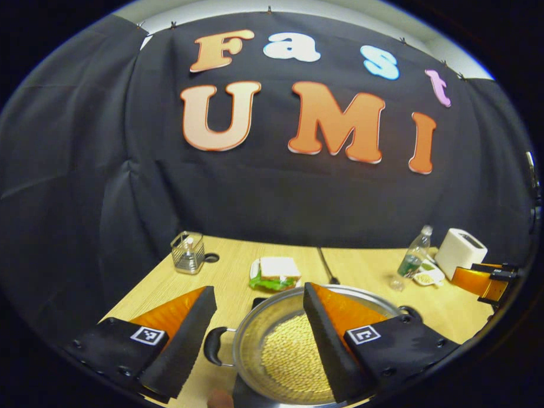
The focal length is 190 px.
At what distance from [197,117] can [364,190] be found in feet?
2.146

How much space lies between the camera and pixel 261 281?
43.6cm

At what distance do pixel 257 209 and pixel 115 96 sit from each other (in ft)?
2.626

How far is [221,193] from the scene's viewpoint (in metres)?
0.657

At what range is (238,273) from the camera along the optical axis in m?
0.500

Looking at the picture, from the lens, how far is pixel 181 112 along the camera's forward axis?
56.5 cm

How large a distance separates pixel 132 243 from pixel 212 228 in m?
0.338

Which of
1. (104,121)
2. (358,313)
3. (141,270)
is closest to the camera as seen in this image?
(358,313)

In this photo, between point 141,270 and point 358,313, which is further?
point 141,270

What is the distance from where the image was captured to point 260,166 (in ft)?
1.991

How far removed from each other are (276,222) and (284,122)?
1.290 ft

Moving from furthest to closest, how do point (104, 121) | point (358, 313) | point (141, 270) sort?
point (141, 270)
point (104, 121)
point (358, 313)

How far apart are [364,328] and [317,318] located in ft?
0.108

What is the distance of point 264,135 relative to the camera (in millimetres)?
569

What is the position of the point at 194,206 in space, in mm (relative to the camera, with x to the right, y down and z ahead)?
(-299, 12, 690)

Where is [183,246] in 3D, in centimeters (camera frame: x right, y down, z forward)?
(-24.6, 13.5, 47.2)

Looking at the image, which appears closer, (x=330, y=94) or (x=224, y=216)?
(x=330, y=94)

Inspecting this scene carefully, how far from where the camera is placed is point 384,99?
49.2 cm

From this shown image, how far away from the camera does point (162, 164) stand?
631mm

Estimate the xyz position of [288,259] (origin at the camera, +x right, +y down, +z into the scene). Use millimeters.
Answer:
(51, 184, 535)

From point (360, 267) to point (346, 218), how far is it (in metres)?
0.209

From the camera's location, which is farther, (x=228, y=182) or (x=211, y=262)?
(x=228, y=182)

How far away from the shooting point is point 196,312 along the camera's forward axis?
0.089 metres
